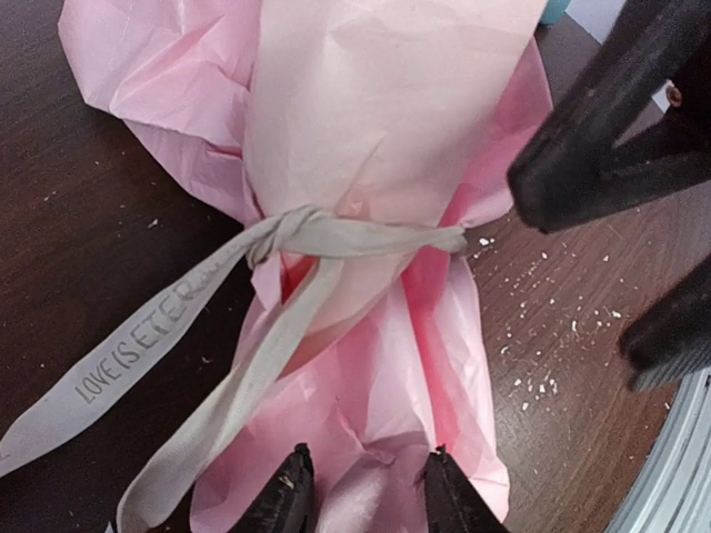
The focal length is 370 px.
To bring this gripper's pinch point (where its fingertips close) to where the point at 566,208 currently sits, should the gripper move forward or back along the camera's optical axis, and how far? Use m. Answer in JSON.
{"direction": "back", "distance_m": 0.032}

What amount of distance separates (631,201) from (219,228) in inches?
6.26

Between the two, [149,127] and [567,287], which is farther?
[567,287]

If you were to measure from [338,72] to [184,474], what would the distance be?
4.11 inches

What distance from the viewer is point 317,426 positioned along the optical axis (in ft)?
0.309

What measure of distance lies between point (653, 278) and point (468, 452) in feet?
0.813

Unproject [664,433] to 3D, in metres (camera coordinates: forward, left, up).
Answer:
(0.189, -0.211, -0.110)

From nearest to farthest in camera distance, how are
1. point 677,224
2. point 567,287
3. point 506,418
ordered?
point 506,418 → point 567,287 → point 677,224

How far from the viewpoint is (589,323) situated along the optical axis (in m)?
0.200

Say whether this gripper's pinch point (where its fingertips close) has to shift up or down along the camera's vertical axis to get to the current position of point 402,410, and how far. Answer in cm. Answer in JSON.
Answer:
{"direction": "up", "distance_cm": 1.9}

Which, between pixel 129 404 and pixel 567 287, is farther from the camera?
pixel 567 287

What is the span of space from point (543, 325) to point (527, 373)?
0.100 ft

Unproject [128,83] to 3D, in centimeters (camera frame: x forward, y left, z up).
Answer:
(12.3, 10.2, 8.3)

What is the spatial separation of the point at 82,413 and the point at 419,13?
179 millimetres

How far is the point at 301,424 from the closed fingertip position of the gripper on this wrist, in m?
0.022

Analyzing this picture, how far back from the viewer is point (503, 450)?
0.524 ft

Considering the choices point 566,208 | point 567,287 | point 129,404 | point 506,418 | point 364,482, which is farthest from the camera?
point 567,287

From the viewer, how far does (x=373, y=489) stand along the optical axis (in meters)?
0.086

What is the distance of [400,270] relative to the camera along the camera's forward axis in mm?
98

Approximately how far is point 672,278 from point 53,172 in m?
0.447

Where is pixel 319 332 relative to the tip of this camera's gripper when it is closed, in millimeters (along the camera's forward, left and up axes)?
(3, 13, 38)

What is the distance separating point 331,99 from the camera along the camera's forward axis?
0.077 meters

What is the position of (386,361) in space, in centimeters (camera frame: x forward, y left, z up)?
(9.3, -0.5, -2.1)

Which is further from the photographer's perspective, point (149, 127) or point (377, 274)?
point (149, 127)

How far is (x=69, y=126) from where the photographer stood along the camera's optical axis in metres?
0.158

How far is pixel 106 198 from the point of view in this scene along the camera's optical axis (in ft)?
0.499

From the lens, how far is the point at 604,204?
6.3 centimetres
